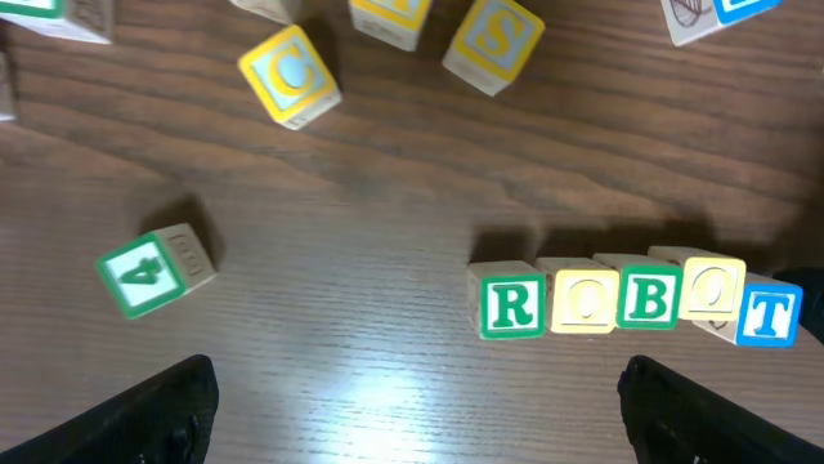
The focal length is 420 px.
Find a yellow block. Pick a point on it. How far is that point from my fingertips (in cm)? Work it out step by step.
Where the fingertips would meet: at (410, 381), depth ≈ 9.5 cm
Yellow block: at (285, 70), depth ≈ 17.0 cm
Ahead = object depth − fingertip depth = 17.0 − 9.5 = 7.5 cm
Right of the fingertips ≈ -5.2 cm
Down from the fingertips ≈ -10.0 cm
Distance = √(ahead² + right² + down²) = √(7.5² + (-5.2)² + (-10.0)²) = 13.5 cm
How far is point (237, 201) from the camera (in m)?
0.21
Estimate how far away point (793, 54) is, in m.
0.21
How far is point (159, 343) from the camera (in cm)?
21.3
